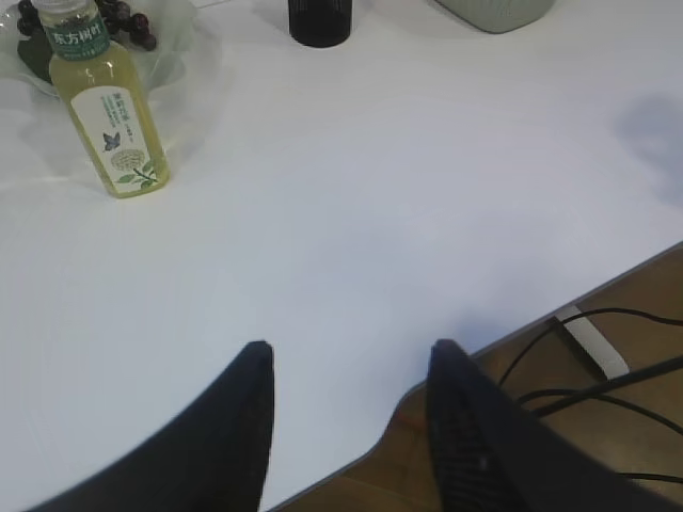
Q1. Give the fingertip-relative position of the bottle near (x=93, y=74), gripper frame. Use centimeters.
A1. 19.3 centimeters to the left, 4.5 centimeters up, 31.7 centimeters forward

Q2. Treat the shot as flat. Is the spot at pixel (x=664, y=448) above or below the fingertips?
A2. below

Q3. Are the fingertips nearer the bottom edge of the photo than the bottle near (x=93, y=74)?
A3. yes

